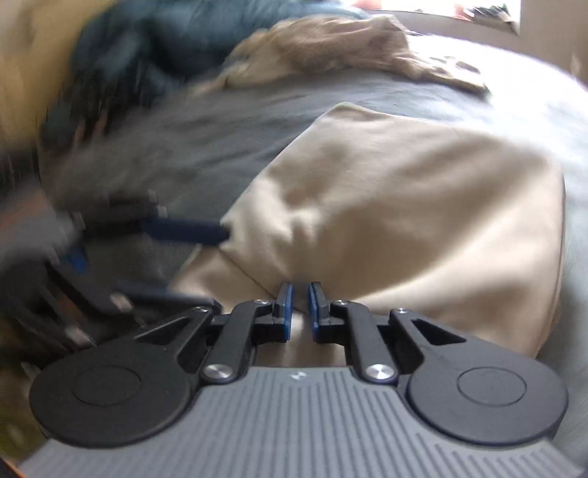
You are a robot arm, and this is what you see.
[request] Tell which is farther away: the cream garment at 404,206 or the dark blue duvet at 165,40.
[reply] The dark blue duvet
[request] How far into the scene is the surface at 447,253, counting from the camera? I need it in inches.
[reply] Around 5.9 in
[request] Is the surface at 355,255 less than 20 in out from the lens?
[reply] Yes
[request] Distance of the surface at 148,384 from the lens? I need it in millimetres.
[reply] Around 48 mm
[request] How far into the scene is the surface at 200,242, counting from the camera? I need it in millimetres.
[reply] Around 186 mm
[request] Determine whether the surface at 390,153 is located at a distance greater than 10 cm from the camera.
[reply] Yes
